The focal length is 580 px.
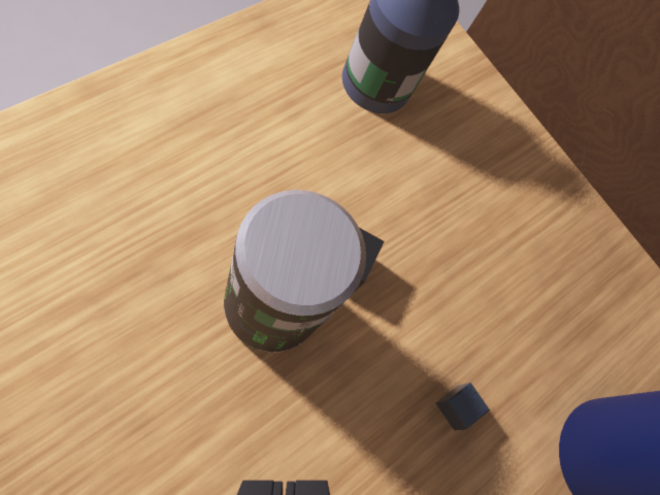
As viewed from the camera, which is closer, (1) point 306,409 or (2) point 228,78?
(1) point 306,409

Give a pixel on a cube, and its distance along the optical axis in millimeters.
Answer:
[462, 406], 380 millimeters

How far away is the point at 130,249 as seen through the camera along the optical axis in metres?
0.388

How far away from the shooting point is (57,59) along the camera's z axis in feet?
4.641

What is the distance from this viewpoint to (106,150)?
1.333ft

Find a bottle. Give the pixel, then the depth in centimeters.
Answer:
(395, 51), 39.7 centimeters

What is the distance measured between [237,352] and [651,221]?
671mm

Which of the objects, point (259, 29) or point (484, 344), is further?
point (259, 29)

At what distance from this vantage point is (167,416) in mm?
359

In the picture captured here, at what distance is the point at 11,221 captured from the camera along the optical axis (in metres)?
0.376

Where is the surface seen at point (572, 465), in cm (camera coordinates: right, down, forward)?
(16.5, 14.8, 39.1)

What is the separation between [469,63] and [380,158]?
0.438 feet

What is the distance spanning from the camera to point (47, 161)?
0.395 meters

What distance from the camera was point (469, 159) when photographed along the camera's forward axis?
0.472 metres

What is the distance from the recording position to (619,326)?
452 mm

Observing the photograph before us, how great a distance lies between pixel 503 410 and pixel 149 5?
57.92 inches

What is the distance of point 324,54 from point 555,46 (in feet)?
1.491

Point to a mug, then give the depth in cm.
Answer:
(648,443), 32.9 cm

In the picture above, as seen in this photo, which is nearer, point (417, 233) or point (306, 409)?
point (306, 409)

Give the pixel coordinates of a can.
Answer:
[291, 268]

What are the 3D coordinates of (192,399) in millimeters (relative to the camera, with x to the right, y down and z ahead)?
(-87, 96, 365)
